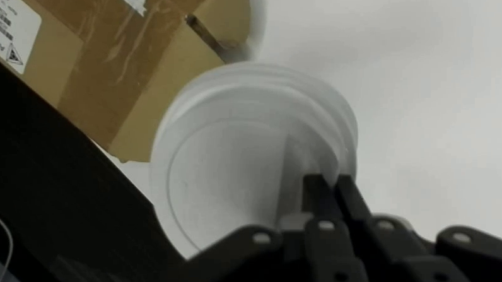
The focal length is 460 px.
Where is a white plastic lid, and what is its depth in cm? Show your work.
Location: (256, 129)
Edge pixels: (151, 181), (351, 110)
Span in pixels = √((351 - 151)² + (181 - 110)²) = 212 px
True span ≈ 8.1 cm
Depth = focal length · true span / span in pixels = 460 · 8.1 / 212 = 17.6 cm
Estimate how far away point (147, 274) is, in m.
1.424
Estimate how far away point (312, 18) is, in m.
0.300
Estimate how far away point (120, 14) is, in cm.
27.9
